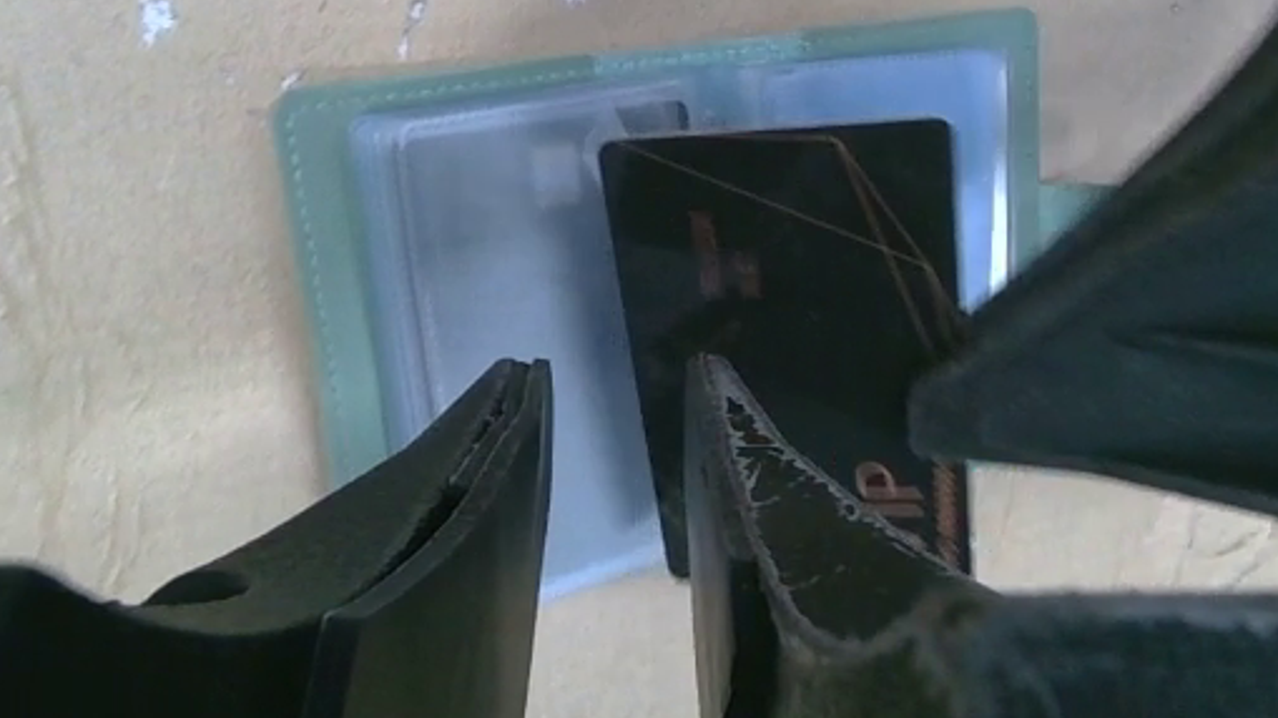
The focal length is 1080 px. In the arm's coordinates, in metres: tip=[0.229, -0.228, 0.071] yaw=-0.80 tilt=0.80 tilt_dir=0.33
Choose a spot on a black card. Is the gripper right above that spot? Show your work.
Black card: at (784, 229)
Where the gripper would land: (512, 308)
Offset right in the image ~ 0.031 m
Offset up in the image ~ 0.019 m
Image right, in the arm's axes = (cos(yaw), sin(yaw)) = (cos(-0.80), sin(-0.80)) = (0.697, -0.717)
Image up, in the arm's axes = (-sin(yaw), cos(yaw)) = (0.717, 0.697)
Move = offset right * image right + offset up * image up = 0.031 * (0.697, -0.717) + 0.019 * (0.717, 0.697) = (0.035, -0.009) m
New position = tip + move = (0.229, -0.228) + (0.035, -0.009) = (0.264, -0.237) m
Length of the move = sqrt(0.035**2 + (-0.009)**2) = 0.036 m
Lined up (within 0.02 m)? 0.036 >= 0.02, so no
